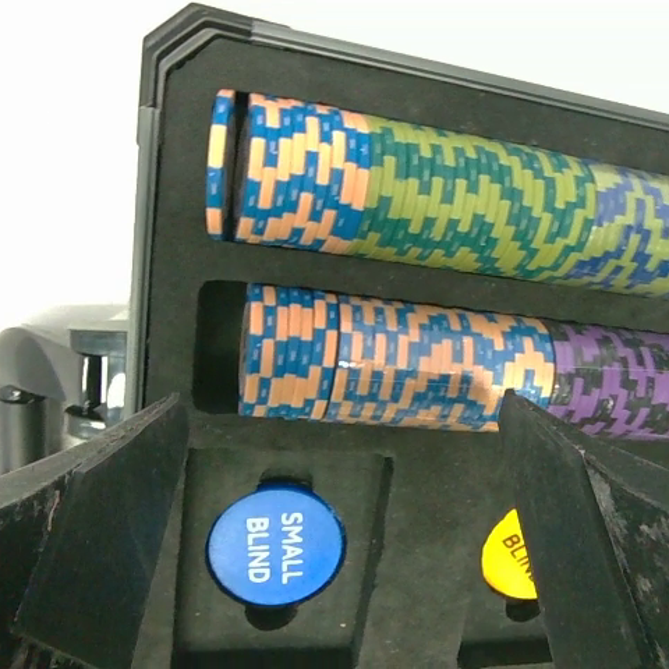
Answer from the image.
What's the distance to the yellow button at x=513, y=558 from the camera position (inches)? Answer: 8.7
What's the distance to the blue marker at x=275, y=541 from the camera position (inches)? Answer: 7.8
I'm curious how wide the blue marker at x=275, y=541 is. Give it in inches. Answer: 2.0
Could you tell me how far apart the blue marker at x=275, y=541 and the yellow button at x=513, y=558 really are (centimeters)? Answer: 9.7
